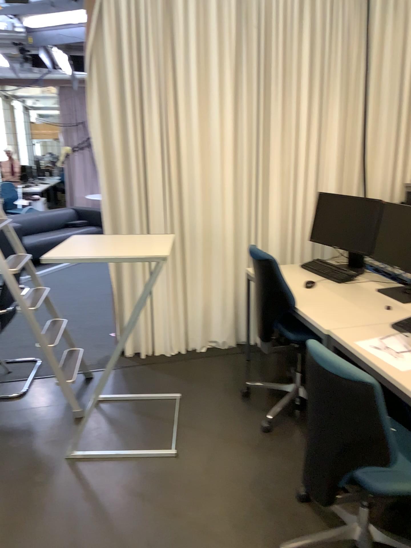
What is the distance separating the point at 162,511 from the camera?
205 centimetres

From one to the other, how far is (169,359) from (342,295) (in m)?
1.51

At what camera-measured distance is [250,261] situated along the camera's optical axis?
258 cm

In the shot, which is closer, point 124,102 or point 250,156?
point 124,102

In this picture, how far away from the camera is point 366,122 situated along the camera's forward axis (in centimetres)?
348

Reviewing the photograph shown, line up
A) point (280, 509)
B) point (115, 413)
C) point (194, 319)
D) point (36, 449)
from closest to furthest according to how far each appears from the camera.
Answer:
point (280, 509) → point (36, 449) → point (115, 413) → point (194, 319)

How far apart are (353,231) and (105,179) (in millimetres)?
1762

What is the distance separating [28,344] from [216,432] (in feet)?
6.60

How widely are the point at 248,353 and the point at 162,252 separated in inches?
60.6

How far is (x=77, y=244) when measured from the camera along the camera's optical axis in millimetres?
2381

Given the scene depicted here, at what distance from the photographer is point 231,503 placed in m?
2.09

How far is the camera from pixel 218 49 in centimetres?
313

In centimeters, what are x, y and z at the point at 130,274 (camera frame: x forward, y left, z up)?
(350, 57, -5)

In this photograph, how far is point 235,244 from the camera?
11.5ft

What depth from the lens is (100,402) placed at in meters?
2.81

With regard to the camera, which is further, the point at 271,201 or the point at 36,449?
the point at 271,201

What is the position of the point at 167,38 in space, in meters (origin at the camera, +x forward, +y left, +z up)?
(3.04, 0.25, 1.53)

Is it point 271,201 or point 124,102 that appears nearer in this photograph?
point 124,102

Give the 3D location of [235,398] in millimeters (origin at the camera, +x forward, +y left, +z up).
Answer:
(2973, -201, -850)

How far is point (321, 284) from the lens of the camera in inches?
111

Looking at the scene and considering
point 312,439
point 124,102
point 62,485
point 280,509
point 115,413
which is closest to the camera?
point 312,439

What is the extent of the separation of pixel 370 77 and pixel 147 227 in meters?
2.02

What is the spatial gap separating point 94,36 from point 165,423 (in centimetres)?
247
